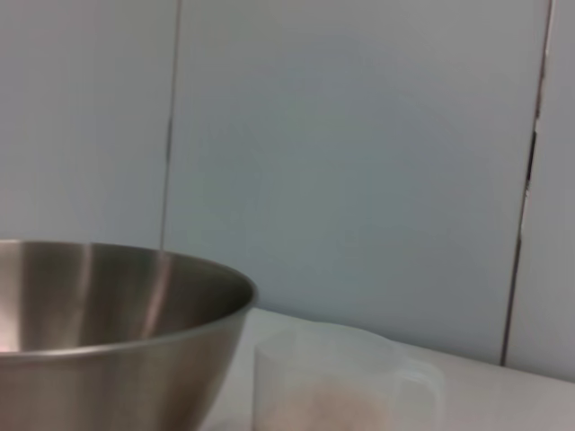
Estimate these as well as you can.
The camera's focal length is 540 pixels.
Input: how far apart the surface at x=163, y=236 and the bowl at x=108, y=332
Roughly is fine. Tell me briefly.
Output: Just about 0.33 metres.
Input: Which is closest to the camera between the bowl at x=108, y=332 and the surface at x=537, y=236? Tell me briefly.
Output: The closer one is the bowl at x=108, y=332.
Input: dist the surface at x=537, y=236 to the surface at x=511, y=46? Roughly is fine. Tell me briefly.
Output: Estimated: 0.17 metres.
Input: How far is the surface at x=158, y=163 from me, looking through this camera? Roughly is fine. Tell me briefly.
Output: Roughly 0.67 metres from the viewpoint.
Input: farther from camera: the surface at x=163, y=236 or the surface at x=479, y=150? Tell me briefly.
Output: The surface at x=163, y=236, it's more distant.
